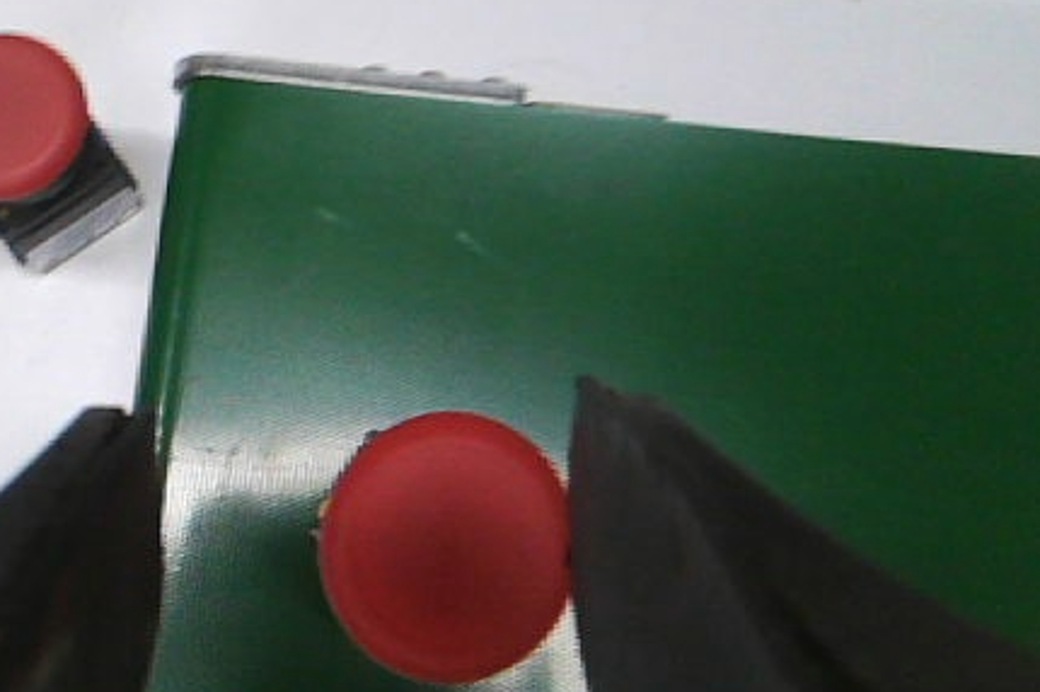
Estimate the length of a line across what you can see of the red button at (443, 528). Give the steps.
Actual size ≈ 3.1 cm
Edges: (443, 412), (443, 685)
Size in pixels = 685 − 412 = 273 px
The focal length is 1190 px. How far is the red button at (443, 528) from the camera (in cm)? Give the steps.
Depth = focal length × actual size / size in pixels = 1190 × 3.1 / 273 = 13.5 cm
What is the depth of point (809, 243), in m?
0.264
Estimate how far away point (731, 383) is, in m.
0.257
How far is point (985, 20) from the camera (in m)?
0.356
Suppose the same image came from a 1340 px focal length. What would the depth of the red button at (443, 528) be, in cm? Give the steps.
Depth = focal length × actual size / size in pixels = 1340 × 3.1 / 273 = 15.2 cm
